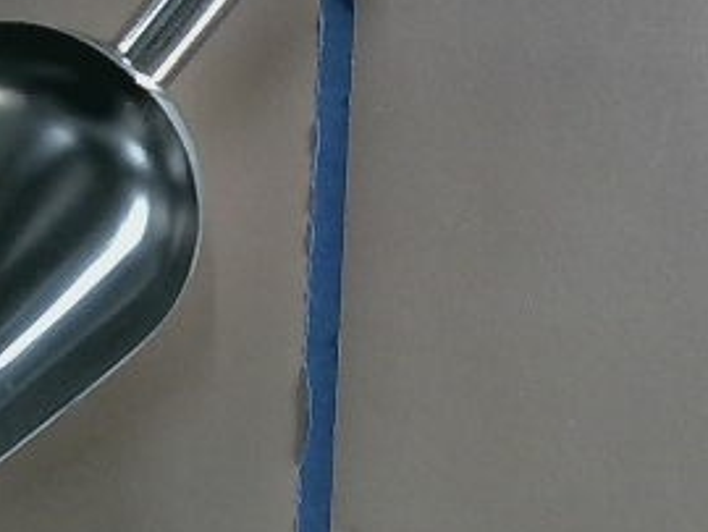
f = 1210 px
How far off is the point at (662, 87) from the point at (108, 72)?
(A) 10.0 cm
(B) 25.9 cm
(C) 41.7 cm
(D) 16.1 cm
D
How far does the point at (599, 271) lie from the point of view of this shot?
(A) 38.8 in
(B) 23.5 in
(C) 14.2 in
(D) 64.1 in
C
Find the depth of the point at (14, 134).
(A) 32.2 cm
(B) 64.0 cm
A
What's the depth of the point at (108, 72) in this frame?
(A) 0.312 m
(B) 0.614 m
A
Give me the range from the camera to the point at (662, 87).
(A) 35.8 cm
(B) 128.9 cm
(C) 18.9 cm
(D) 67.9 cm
A
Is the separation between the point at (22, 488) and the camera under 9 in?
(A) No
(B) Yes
A
